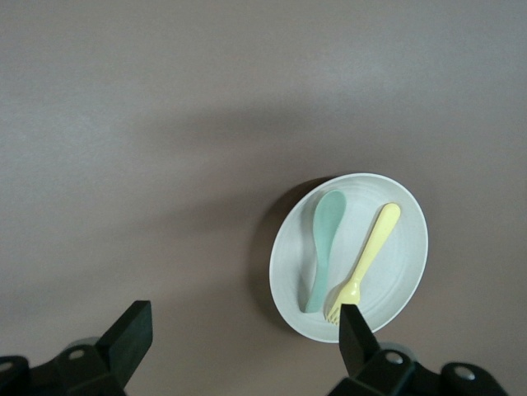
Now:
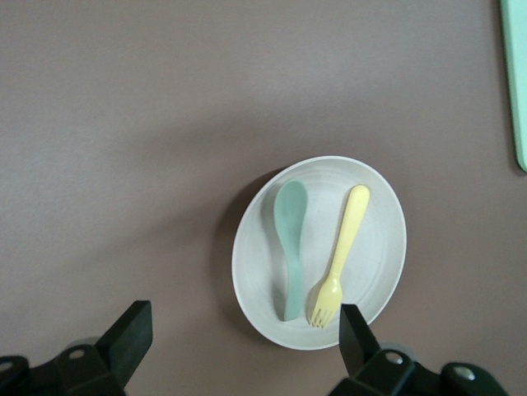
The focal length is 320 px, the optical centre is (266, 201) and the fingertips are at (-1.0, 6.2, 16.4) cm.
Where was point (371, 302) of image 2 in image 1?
[384, 309]
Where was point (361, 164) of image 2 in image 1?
[397, 185]
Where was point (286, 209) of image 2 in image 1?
[324, 214]
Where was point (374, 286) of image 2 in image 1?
[389, 296]
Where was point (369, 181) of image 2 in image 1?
[402, 201]
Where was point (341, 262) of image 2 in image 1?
[363, 270]
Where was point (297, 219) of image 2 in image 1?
[333, 224]
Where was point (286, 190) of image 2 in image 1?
[329, 197]
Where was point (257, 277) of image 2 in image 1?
[288, 270]
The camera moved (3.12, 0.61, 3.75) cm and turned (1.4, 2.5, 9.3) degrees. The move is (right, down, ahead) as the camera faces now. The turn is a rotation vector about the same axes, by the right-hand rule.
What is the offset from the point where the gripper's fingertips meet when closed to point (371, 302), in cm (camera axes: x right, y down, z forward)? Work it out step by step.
Match in image 1: (384, 309)
Lens distortion: small
With the camera's turn undone = (384, 309) rotated by (-1.4, -2.5, -9.3) degrees = (386, 297)
Shift in x = 386 − 371 = 15 px
Pixels from centre = 386 − 266 = 120 px
Depth = (focal length × move right − pixels from centre × move ahead) / shift = (320 × 3.12 − 120 × 3.75) / 15 = (998.4 − 450) / 15 = 548.4 / 15 = 36.6 cm
Right of the camera = (x − centre x) × depth / focal length = (371 − 266) × 36.6 / 320 = 12.0 cm
Down from the camera = (y − centre y) × depth / focal length = (302 − 201) × 36.6 / 320 = 11.6 cm
From the fingertips = (right, down, depth) − fingertips = (12.0, 11.6, 36.6) − (-1.0, 6.2, 16.4) = (13.0, 5.4, 20.2) cm
Is that point where the fingertips would close? no
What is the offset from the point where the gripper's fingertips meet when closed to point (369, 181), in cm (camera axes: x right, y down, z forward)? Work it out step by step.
Match in image 1: (402, 201)
Lens distortion: small
With the camera's turn undone = (402, 201) rotated by (-1.4, -2.5, -9.3) degrees = (385, 188)
Shift in x = 385 − 369 = 16 px
Pixels from centre = 385 − 266 = 119 px
Depth = (focal length × move right − pixels from centre × move ahead) / shift = (320 × 3.12 − 119 × 3.75) / 16 = (998.4 − 446.25) / 16 = 552.15 / 16 = 34.5 cm
Right of the camera = (x − centre x) × depth / focal length = (369 − 266) × 34.5 / 320 = 11.1 cm
Down from the camera = (y − centre y) × depth / focal length = (181 − 201) × 34.5 / 320 = -2.2 cm
From the fingertips = (right, down, depth) − fingertips = (11.1, -2.2, 34.5) − (-1.0, 6.2, 16.4) = (12.1, -8.4, 18.1) cm
Is that point where the fingertips would close? no
